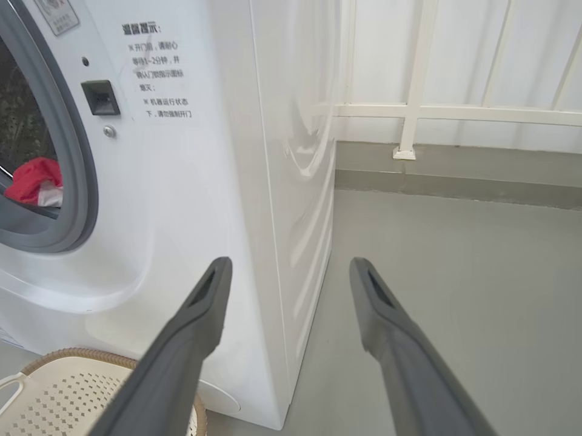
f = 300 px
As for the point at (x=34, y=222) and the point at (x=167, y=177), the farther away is the point at (x=34, y=222).
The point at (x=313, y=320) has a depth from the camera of 60.2 cm.
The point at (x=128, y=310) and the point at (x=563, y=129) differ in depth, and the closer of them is the point at (x=128, y=310).
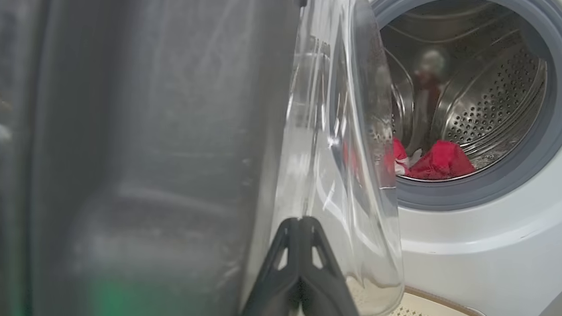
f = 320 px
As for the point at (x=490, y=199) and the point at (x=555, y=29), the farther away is the point at (x=490, y=199).
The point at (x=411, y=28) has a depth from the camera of 73.7 cm.
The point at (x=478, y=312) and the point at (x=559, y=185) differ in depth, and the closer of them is the point at (x=559, y=185).
